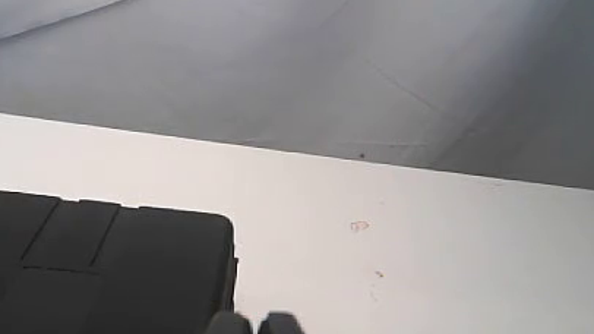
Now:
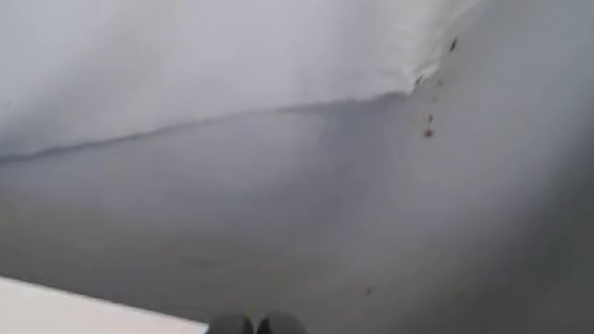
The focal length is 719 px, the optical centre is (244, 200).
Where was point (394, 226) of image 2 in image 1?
[385, 73]
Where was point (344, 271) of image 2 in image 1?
[339, 130]
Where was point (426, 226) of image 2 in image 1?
[417, 69]
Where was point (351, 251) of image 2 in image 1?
[345, 106]
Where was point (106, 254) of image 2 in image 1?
hidden
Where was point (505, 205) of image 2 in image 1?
[493, 37]
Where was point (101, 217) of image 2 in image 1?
[92, 97]
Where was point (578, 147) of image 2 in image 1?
out of view
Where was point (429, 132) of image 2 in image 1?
out of view
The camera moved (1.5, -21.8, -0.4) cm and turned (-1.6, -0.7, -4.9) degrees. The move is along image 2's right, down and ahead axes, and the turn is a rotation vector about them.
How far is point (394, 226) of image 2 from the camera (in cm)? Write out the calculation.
Same point in image 1: (385, 73)
Lens distortion: small
Without the rotation = (385, 73) rotated by (1.6, 0.7, 4.9) degrees = (406, 65)
Disparity in y = 65 - 226 = -161 px
Pixels from centre = 65 - 200 = -135 px
Depth = (focal length * move down - pixels from centre * move ahead) / disparity = (719 * (-21.8) - (-135) * (-0.4)) / (-161) = (-15674.2 - 54) / (-161) = -15728.2 / (-161) = 97.7 cm
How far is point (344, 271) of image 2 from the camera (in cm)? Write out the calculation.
Same point in image 1: (339, 130)
Lens distortion: small
Without the rotation = (339, 130) rotated by (1.6, 0.7, 4.9) degrees = (355, 118)
Disparity in y = 118 - 271 = -153 px
Pixels from centre = 118 - 200 = -82 px
Depth = (focal length * move down - pixels from centre * move ahead) / disparity = (719 * (-21.8) - (-82) * (-0.4)) / (-153) = (-15674.2 - 32.8) / (-153) = -15707 / (-153) = 102.7 cm
